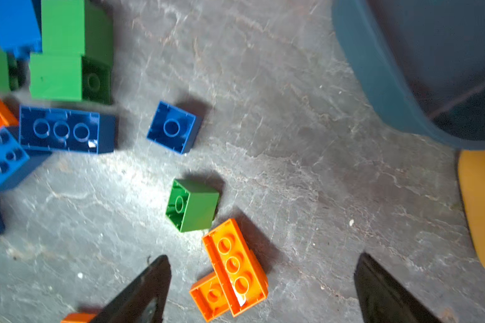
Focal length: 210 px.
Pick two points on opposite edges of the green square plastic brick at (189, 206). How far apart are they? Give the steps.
True size ≈ 4.3 cm
Edges: (168, 201), (214, 214)
Size in the image = √((214 - 168)² + (214 - 201)²) = 48 px
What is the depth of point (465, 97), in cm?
18.5
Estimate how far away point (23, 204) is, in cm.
19.5
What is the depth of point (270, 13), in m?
0.188
